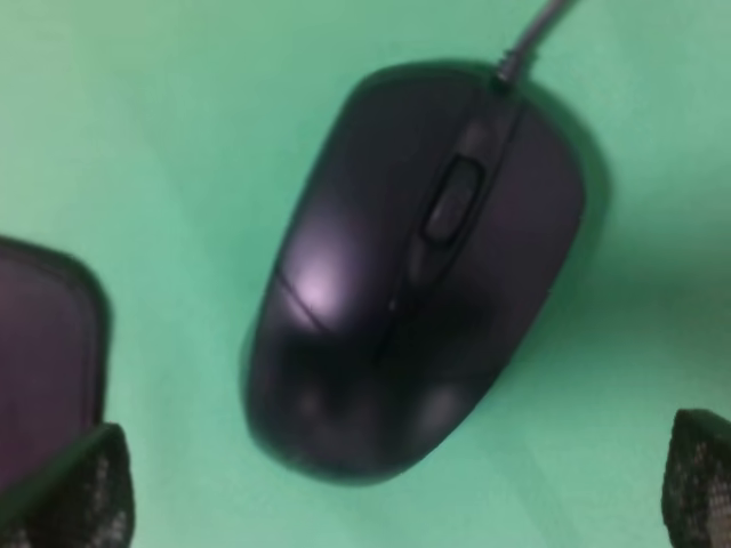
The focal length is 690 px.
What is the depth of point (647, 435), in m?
0.189
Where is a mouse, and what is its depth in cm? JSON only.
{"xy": [435, 223], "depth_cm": 14.5}
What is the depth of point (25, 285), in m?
0.187
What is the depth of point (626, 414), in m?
0.187
